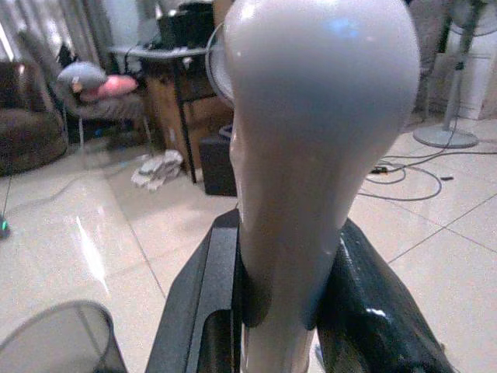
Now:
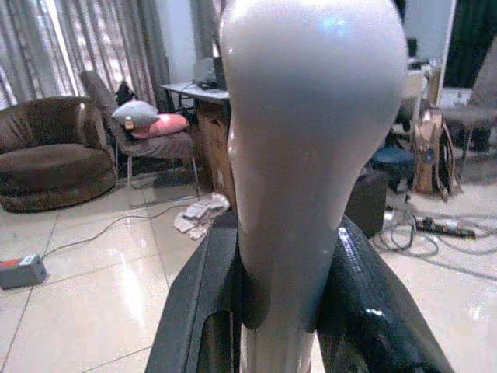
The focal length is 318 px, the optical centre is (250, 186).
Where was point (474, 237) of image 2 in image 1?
[386, 172]
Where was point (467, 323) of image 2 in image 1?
[373, 230]
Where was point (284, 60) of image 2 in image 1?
moved
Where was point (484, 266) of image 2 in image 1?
[391, 191]
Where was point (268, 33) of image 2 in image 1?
moved
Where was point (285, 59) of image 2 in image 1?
moved
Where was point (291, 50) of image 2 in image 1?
moved
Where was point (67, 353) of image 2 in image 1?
[45, 286]
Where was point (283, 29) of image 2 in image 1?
moved
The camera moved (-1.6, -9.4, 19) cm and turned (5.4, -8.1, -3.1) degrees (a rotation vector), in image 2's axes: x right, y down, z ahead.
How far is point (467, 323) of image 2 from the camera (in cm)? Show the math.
Same point in image 1: (373, 230)
Lens distortion: small
Without the rotation = (373, 230) rotated by (-5.4, 8.1, 3.1) degrees = (427, 274)
Shift in y = 274 - 323 = -49 px
Pixels from centre = 274 - 186 = 88 px
Depth = (focal length * move down - pixels from centre * move ahead) / shift = (318 * (-9.4) - 88 * 19) / (-49) = (-2989.2 - 1672) / (-49) = -4661.2 / (-49) = 95.1 cm
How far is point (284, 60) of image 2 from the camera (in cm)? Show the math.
Same point in image 1: it moved, so can't triangulate
Estimated depth: about 5.6 cm
